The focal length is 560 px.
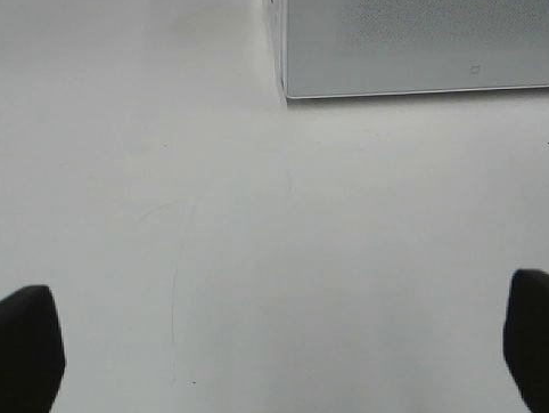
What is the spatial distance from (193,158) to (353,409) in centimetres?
25.0

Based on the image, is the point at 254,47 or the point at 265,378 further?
the point at 254,47

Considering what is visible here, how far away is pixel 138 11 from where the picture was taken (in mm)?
635

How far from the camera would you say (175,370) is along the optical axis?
1.253 ft

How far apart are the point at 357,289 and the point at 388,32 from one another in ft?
0.718

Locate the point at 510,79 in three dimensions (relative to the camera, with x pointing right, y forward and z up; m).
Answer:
(0.222, 0.523, 0.119)

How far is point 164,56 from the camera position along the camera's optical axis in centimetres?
58.6

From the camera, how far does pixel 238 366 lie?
0.382 metres

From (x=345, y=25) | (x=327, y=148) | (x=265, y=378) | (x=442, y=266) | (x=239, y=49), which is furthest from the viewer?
(x=239, y=49)

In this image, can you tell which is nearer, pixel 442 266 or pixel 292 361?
pixel 292 361

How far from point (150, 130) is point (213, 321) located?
204 mm

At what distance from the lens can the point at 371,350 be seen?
0.388 m

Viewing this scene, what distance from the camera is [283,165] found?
19.37 inches

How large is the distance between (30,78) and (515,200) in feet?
1.543

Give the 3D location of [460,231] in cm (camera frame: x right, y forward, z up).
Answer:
(14.9, 44.8, -1.9)

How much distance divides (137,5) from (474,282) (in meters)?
0.474

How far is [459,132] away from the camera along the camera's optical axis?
0.514 m

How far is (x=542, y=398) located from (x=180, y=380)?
30.1 centimetres

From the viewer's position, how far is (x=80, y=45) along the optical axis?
0.597 metres

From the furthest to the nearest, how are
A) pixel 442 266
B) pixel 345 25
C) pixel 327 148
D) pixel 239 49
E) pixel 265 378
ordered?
pixel 239 49
pixel 327 148
pixel 345 25
pixel 442 266
pixel 265 378

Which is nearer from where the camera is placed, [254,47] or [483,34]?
[483,34]

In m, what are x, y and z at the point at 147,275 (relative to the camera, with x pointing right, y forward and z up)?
(-0.095, 0.426, -0.052)

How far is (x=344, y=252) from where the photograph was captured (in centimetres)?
43.7
